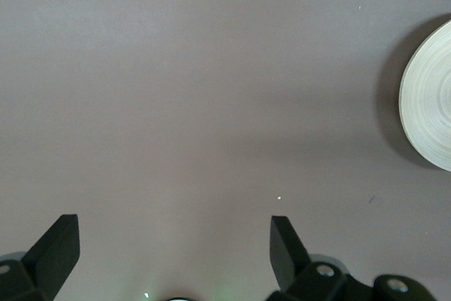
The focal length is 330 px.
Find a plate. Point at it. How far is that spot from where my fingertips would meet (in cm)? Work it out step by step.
Where the fingertips would meet: at (174, 235), depth ≈ 16.4 cm
Plate: at (430, 89), depth ≈ 60.1 cm
Forward = object depth − fingertip depth = 60.1 − 16.4 = 43.7 cm
Right of the fingertips ≈ 44.9 cm
Down from the fingertips ≈ -10.4 cm
Straight-line distance = √(forward² + right² + down²) = √(43.7² + 44.9² + (-10.4)²) = 63.5 cm
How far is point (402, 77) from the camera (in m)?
0.595
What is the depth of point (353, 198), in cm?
65.9
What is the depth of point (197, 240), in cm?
68.5
